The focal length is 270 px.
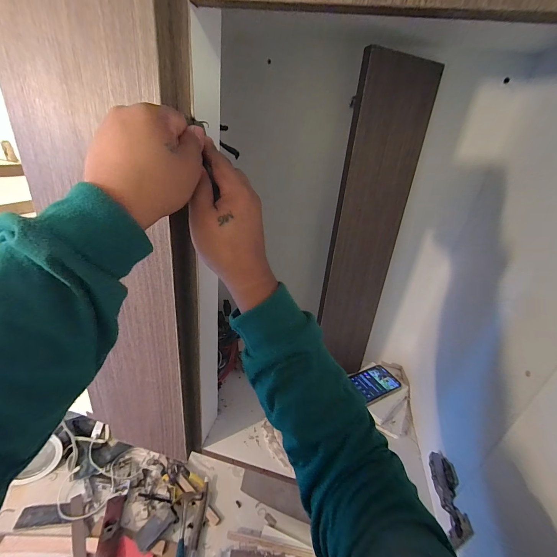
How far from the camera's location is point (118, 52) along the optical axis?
0.804ft

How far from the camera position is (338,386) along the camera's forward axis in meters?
0.288

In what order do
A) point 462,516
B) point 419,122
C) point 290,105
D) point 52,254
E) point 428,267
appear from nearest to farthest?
point 52,254
point 462,516
point 419,122
point 290,105
point 428,267

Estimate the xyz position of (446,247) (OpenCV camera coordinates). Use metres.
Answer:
(0.385, -0.070, 0.617)

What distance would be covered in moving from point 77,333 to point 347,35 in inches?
23.50

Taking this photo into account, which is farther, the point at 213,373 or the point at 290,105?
the point at 290,105

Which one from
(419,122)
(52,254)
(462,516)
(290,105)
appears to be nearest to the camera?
(52,254)

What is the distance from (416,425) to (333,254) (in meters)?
0.429

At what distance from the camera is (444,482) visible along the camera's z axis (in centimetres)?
43.7

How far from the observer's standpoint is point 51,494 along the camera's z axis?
3.085ft

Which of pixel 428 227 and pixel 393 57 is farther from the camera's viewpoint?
pixel 428 227

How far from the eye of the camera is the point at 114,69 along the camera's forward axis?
252 mm

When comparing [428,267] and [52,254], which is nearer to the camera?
[52,254]

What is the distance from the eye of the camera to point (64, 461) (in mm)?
1015

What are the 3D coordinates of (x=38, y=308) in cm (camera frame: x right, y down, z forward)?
(-14.7, 1.8, 16.5)

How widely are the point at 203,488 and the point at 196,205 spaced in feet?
3.635

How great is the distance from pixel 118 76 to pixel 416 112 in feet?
1.567

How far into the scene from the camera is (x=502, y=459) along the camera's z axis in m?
0.339

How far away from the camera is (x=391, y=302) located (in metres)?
0.680

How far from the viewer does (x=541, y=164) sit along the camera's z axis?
41.5 centimetres

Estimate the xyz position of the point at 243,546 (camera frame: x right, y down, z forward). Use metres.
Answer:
(-0.110, 0.839, 0.846)

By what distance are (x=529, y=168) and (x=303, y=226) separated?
0.408 metres

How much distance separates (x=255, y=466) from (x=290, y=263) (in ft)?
1.426
